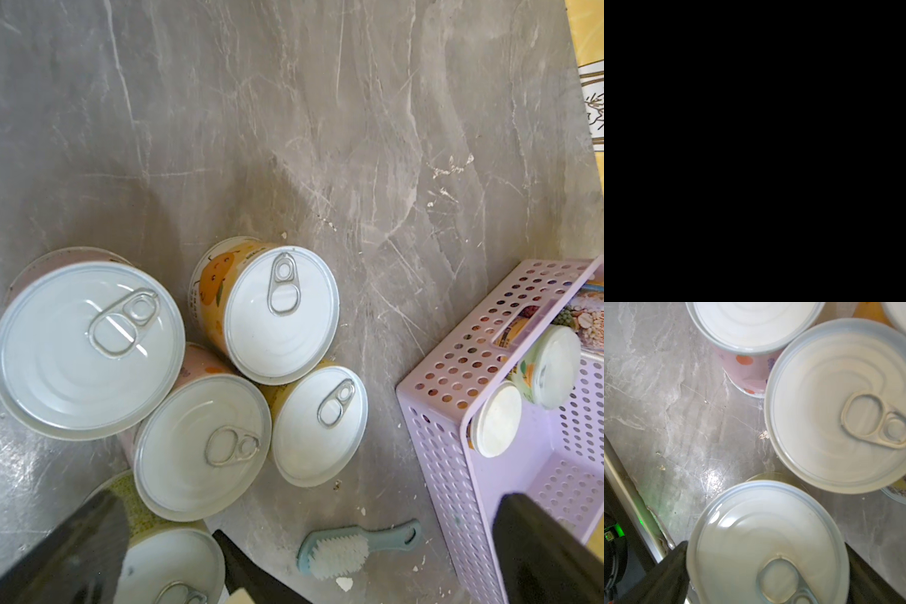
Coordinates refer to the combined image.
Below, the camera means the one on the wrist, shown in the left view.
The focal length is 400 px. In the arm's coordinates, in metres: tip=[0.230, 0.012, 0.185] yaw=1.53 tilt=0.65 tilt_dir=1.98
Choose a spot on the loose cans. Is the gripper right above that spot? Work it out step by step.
Loose cans: at (202, 446)
Where the gripper would land: (163, 358)
Offset right in the picture ≈ 0.016 m
Offset up in the picture ≈ -0.049 m
Picture right, in the arm's axes = (cos(yaw), sin(yaw)) = (cos(1.53), sin(1.53)) = (0.041, 0.999)
Picture up, in the arm's axes = (-sin(yaw), cos(yaw)) = (-0.999, 0.041)
Move = offset right × picture right + offset up × picture up = 0.016 × (0.041, 0.999) + (-0.049) × (-0.999, 0.041) = (0.050, 0.014) m
Target = tip + move = (0.230, 0.012) + (0.050, 0.014) = (0.280, 0.026) m
Length of the move = √(0.050² + 0.014²) = 0.052 m
Lined up (within 0.02 m)? 0.052 ≥ 0.02, so no
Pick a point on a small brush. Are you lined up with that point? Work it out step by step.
Small brush: at (350, 549)
Where the gripper would land: (163, 358)
Offset right in the picture ≈ 0.160 m
Offset up in the picture ≈ -0.219 m
Picture right, in the arm's axes = (cos(yaw), sin(yaw)) = (cos(1.53), sin(1.53)) = (0.041, 0.999)
Picture up, in the arm's axes = (-sin(yaw), cos(yaw)) = (-0.999, 0.041)
Move = offset right × picture right + offset up × picture up = 0.160 × (0.041, 0.999) + (-0.219) × (-0.999, 0.041) = (0.225, 0.151) m
Target = tip + move = (0.230, 0.012) + (0.225, 0.151) = (0.455, 0.163) m
Length of the move = √(0.225² + 0.151²) = 0.271 m
Lined up (within 0.02 m)? 0.271 ≥ 0.02, so no
